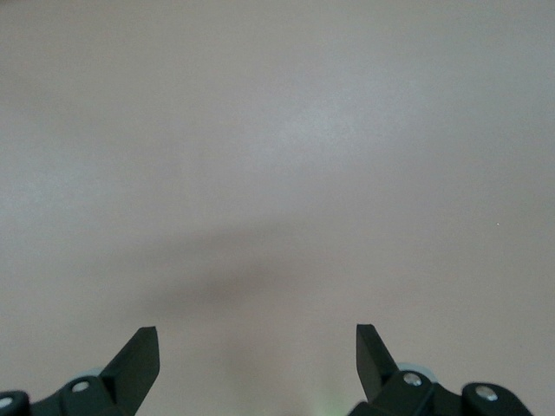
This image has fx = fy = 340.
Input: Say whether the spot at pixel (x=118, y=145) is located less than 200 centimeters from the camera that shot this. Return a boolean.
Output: True
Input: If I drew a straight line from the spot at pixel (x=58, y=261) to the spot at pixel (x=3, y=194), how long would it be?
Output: About 16.3 centimeters.
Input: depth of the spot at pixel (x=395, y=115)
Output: About 61.7 centimeters.
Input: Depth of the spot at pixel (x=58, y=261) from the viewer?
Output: About 65.8 centimeters.
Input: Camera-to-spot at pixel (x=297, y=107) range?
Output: About 61.9 centimeters.
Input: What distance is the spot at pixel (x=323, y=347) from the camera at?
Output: About 67.5 centimeters.
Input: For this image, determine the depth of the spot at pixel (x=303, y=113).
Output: About 62.1 centimeters.
